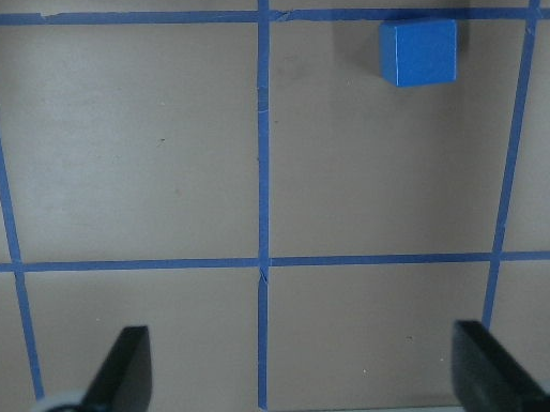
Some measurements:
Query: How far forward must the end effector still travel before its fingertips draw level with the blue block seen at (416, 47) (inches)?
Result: 9.7 in
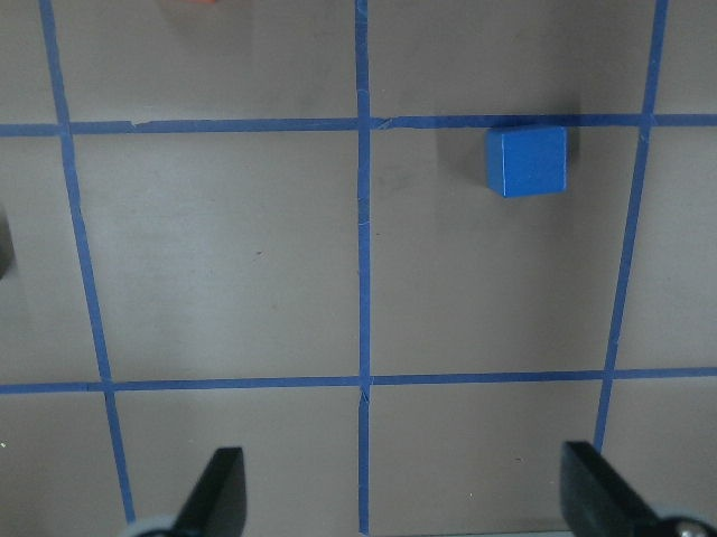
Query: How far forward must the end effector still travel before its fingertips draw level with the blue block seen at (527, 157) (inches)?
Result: 9.7 in
